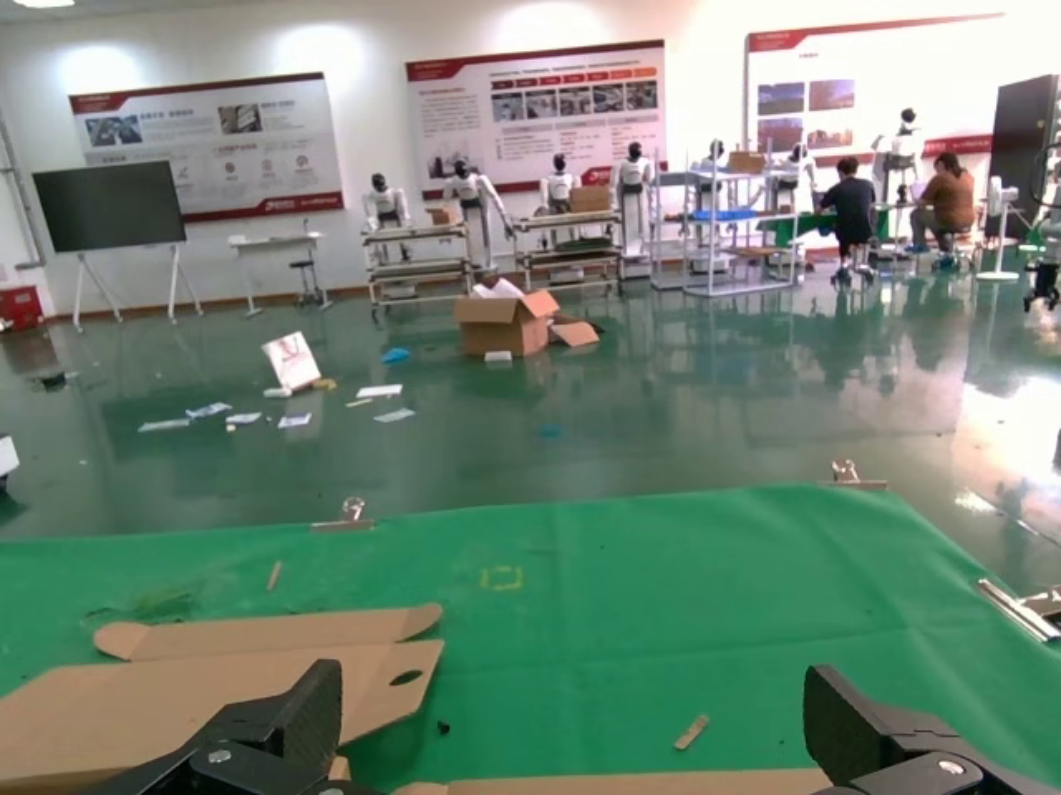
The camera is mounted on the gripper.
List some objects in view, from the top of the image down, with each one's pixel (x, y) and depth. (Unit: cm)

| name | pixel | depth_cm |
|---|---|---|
| wall poster board | [833, 90] | 604.6 |
| wall poster board | [508, 115] | 646.7 |
| wall poster board | [266, 146] | 644.2 |
| white humanoid robot | [902, 153] | 612.3 |
| white humanoid robot | [632, 176] | 655.1 |
| white humanoid robot | [556, 189] | 662.7 |
| white humanoid robot | [473, 191] | 659.3 |
| white standing fan | [1000, 199] | 552.3 |
| black display screen | [126, 204] | 654.3 |
| white humanoid robot | [387, 207] | 663.4 |
| white desk | [242, 245] | 664.5 |
| metal cart | [537, 250] | 662.4 |
| metal cart | [410, 274] | 644.9 |
| open cardboard box | [526, 325] | 427.9 |
| open cardboard box | [67, 729] | 43.3 |

